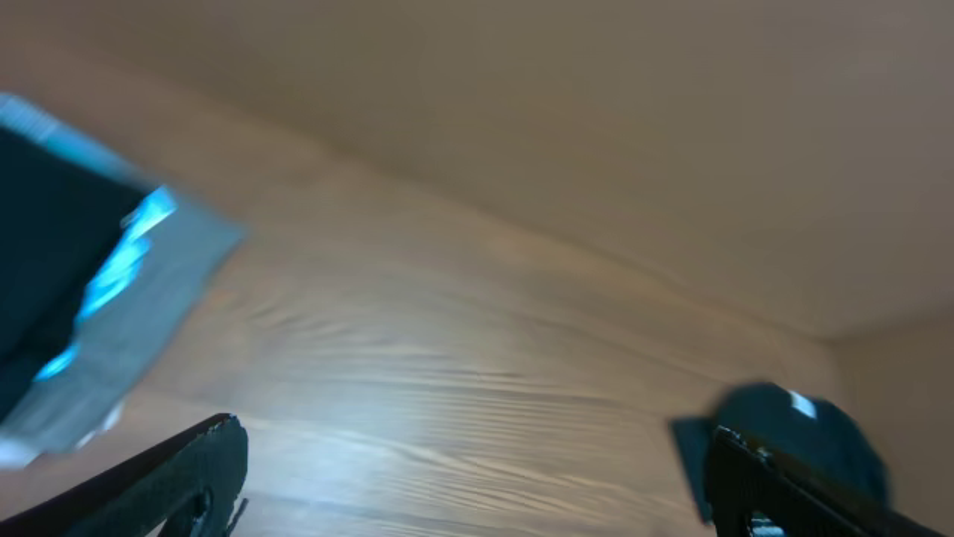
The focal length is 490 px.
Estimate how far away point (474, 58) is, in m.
0.525
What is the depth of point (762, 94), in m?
0.519
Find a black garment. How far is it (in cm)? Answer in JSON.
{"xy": [64, 206], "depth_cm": 40.2}
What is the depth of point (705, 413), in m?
0.806
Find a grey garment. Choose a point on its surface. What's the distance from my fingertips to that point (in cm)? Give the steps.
Where the fingertips would meet: at (473, 441), depth ≈ 9.5 cm
Grey garment: at (127, 333), depth ≈ 43.2 cm
Ahead = object depth - fingertip depth = 43.2 - 9.5 = 33.7 cm
Right of the fingertips ≈ -31.5 cm
Down from the fingertips ≈ 2.3 cm
Straight-line distance = √(ahead² + right² + down²) = √(33.7² + (-31.5)² + 2.3²) = 46.2 cm
